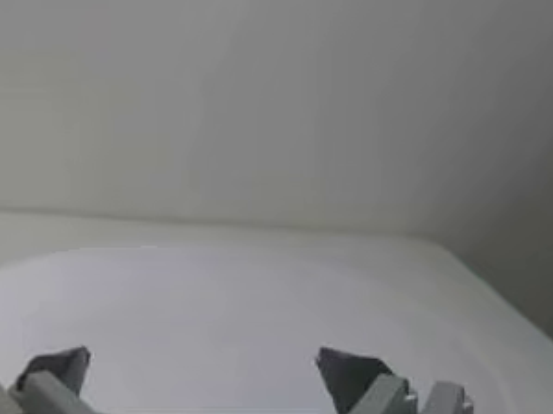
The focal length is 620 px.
The distance between the lens and point (206, 243) is 0.565 meters.
Point (84, 58) has a depth from the camera of 0.560 meters.
The distance between the lens and point (346, 67) is 0.592 meters.
The depth at point (404, 207) is 0.640 meters.
The z-distance from the camera to point (21, 363) is 0.317 meters.
The z-distance from the camera to point (113, 228) is 0.565 meters.
The camera sees point (82, 119) at a depth of 0.575 meters.
